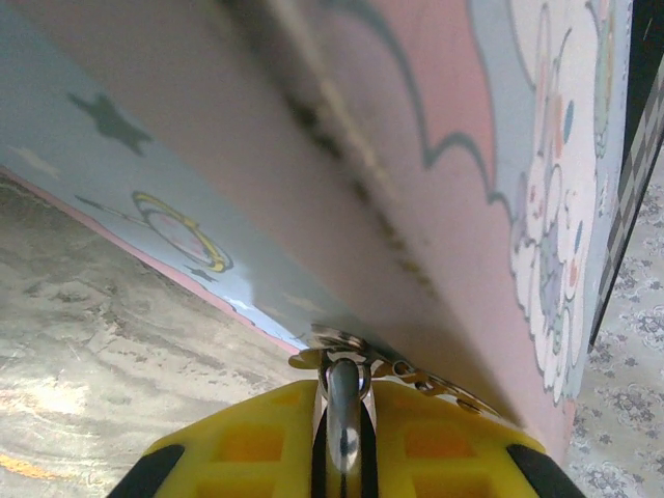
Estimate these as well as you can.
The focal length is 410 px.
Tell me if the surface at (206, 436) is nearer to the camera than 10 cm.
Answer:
Yep.
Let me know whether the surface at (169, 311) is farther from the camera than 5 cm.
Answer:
Yep.
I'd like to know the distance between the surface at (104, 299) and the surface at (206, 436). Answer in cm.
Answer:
About 5.5 cm.
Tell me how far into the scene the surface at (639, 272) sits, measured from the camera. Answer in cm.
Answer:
About 59.5 cm.
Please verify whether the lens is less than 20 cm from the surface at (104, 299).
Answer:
Yep.
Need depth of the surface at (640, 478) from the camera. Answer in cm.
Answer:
About 54.2 cm.
